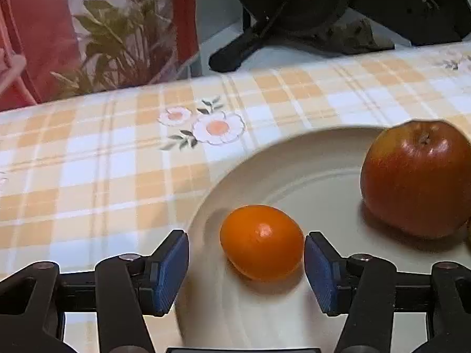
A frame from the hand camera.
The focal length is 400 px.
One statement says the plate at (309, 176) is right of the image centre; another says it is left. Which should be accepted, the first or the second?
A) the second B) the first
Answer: B) the first
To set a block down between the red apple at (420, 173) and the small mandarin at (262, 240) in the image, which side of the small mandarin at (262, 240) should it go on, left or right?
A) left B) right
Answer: B) right
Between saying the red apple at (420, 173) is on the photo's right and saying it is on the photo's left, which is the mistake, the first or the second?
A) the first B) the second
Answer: B) the second
